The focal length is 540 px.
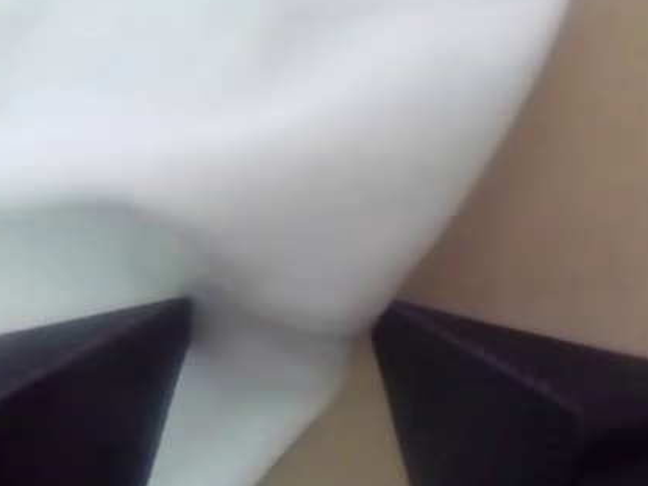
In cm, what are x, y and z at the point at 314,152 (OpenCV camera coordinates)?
(-0.2, -1.8, 10.4)

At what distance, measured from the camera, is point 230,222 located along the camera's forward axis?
0.108 metres

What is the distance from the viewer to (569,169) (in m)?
0.119

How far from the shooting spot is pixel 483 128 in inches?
4.37

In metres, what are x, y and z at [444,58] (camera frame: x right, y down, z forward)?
(0.025, -0.037, 0.102)

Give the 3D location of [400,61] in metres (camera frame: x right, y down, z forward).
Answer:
(0.016, -0.036, 0.102)

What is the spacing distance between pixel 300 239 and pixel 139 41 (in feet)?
0.177

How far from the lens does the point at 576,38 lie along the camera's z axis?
110mm

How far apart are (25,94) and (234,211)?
0.177 ft

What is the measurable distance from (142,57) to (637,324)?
0.146 metres

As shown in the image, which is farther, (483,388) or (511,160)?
(511,160)

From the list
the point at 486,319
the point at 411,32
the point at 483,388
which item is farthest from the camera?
the point at 486,319

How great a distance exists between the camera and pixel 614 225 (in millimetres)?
124

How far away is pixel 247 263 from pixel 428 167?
43 millimetres

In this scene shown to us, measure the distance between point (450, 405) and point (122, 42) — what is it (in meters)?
0.094

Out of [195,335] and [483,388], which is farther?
[195,335]

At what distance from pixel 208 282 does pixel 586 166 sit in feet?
0.305

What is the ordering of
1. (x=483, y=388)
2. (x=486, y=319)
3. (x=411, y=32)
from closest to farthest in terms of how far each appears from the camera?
(x=483, y=388) < (x=411, y=32) < (x=486, y=319)

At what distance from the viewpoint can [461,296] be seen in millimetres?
128

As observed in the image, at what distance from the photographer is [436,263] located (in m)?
0.123

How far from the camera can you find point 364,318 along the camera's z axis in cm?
11.9

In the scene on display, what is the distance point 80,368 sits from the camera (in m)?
0.062
